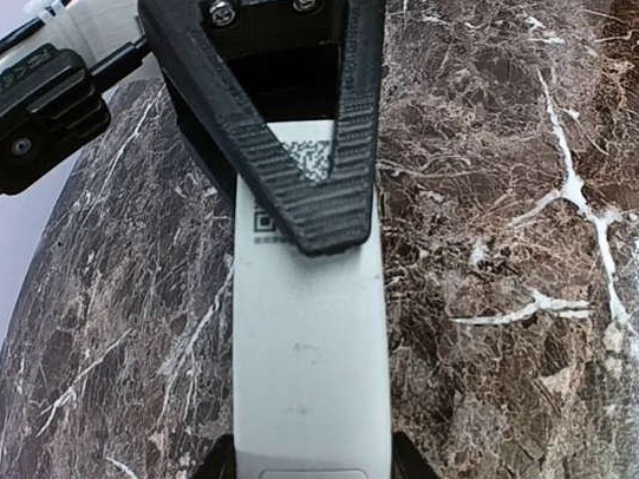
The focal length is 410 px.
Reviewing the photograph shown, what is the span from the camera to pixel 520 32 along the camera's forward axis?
0.854 feet

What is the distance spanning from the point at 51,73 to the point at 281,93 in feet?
0.237

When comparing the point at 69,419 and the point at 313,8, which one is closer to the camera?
the point at 313,8

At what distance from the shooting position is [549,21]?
25.2 centimetres

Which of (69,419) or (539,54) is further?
(69,419)

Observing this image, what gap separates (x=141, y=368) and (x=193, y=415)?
67 millimetres

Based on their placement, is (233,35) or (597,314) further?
(597,314)

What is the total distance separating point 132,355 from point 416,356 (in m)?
0.214

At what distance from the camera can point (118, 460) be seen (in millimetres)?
243

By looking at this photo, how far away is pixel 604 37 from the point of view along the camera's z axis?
0.735 ft

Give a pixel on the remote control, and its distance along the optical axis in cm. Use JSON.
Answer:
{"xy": [310, 354], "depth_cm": 8.6}

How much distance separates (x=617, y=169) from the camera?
0.186m

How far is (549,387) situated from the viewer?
15.9 cm

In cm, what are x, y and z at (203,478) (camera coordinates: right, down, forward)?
(-2.3, 4.9, 7.0)

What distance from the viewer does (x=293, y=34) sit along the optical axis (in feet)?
0.324

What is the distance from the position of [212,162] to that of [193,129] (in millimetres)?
15

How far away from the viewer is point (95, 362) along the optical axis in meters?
0.301

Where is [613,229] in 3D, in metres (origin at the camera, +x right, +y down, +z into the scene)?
(0.154, -0.005, 0.174)
